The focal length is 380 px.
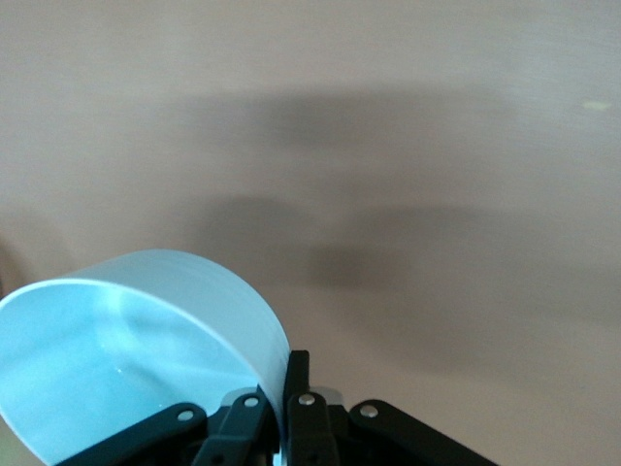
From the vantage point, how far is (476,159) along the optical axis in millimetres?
214

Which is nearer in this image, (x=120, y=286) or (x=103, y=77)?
(x=120, y=286)

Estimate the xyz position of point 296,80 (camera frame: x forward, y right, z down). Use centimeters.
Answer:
(23.2, -1.0, -9.6)

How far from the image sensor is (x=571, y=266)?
8.51 inches

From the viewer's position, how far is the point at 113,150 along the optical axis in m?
0.293

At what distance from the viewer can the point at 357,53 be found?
0.709 ft

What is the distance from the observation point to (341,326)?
10.98 inches

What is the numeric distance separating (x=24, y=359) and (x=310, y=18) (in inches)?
8.66

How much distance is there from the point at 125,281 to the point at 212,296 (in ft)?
0.088

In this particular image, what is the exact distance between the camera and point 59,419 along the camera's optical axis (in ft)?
0.499

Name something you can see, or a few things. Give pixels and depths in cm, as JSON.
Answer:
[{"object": "blue bowl", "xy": [136, 349], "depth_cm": 17.6}]

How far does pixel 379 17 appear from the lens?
207mm

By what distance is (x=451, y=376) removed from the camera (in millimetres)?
264

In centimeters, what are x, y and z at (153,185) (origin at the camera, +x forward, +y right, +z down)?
(29.2, -12.4, -3.8)

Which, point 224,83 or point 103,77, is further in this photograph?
point 103,77

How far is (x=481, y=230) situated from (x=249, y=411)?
0.174m

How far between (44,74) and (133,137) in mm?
90

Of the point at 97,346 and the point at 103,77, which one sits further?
the point at 103,77
